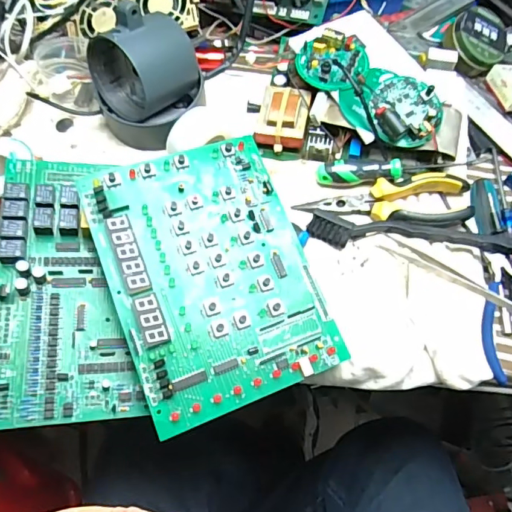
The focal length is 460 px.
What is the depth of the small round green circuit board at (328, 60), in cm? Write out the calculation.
Edge pixels: (293, 62), (369, 62)
Actual span ≈ 7.6 cm
Span in pixels = 369 - 293 = 76 px
Distance = focal length * actual span / span in pixels = 460 * 7.6 / 76 = 46.0 cm
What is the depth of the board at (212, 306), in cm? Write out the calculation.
Edge pixels: (172, 153), (256, 401)
Actual span ≈ 21.1 cm
Span in pixels = sqrt((256 - 172)^2 + (401 - 153)^2) = 262 px
Distance = focal length * actual span / span in pixels = 460 * 21.1 / 262 = 37.0 cm
